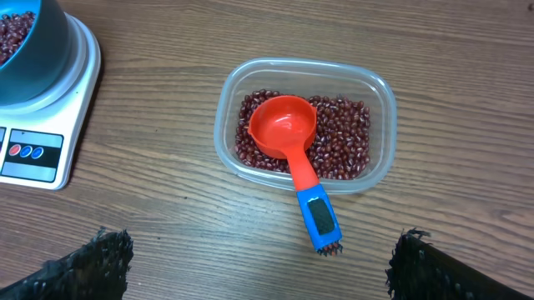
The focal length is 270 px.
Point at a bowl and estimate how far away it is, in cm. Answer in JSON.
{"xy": [306, 78], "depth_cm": 26.8}
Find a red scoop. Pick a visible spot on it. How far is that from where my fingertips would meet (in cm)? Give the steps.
Where the fingertips would meet: pixel (264, 248), depth ≈ 9.5 cm
Red scoop: pixel (282, 123), depth ≈ 28.2 cm
Ahead = object depth - fingertip depth = 28.2 - 9.5 = 18.7 cm
Right of the fingertips ≈ 1.8 cm
Down from the fingertips ≈ -6.1 cm
Total distance = √(ahead² + right² + down²) = √(18.7² + 1.8² + (-6.1)²) = 19.8 cm
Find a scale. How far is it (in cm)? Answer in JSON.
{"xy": [42, 122], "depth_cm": 31.3}
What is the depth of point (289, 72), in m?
0.263
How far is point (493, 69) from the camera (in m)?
0.320
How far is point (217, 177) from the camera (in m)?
0.308
